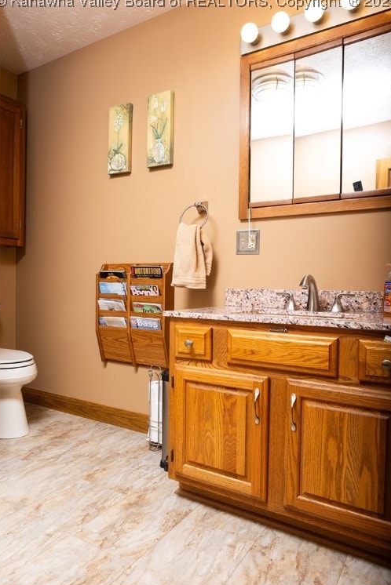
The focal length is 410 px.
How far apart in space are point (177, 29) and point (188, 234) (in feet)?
4.23

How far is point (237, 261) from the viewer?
2270 mm

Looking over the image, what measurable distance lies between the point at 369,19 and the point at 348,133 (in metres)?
0.51

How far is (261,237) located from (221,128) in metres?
0.67

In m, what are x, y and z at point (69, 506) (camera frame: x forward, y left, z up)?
(1.77, 0.54, -0.93)

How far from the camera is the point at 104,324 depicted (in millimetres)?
2738

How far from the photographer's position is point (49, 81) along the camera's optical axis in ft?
10.2

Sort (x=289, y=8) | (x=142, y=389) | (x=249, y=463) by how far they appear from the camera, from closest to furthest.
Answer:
(x=249, y=463), (x=289, y=8), (x=142, y=389)

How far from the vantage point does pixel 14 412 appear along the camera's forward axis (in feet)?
8.39

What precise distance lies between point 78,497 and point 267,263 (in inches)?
57.0

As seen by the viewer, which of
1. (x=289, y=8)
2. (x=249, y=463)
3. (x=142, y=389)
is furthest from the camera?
(x=142, y=389)

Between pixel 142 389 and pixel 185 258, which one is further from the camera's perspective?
pixel 142 389

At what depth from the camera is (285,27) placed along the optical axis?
2.05 metres

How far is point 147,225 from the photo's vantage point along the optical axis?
8.56ft

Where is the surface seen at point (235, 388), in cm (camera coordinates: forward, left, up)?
(166, -16, -39)

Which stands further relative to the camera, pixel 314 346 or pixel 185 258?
pixel 185 258

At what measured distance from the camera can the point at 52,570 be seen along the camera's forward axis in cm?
137

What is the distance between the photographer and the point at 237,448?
1.64 m

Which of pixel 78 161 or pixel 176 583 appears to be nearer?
pixel 176 583

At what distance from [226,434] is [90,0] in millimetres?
2565

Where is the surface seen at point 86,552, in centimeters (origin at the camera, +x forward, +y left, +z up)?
(147, 39, -94)

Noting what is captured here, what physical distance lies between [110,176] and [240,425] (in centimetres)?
191

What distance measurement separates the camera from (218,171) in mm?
2318
